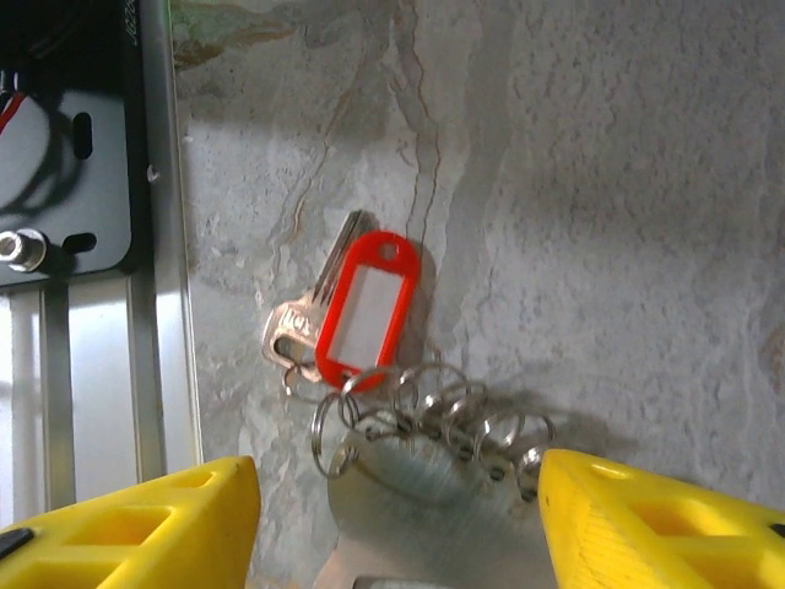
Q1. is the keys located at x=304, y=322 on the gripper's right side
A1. No.

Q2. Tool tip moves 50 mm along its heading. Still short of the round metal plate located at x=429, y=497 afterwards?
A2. No.

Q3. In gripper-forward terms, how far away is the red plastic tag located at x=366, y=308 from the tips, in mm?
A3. Still 59 mm.

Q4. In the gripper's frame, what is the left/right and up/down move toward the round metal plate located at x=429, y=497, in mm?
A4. Move 9 mm to the right and 38 mm down.

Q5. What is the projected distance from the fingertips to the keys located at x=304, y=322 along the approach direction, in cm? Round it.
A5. Roughly 6 cm.

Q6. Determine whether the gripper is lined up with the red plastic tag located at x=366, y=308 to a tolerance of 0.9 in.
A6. Yes.

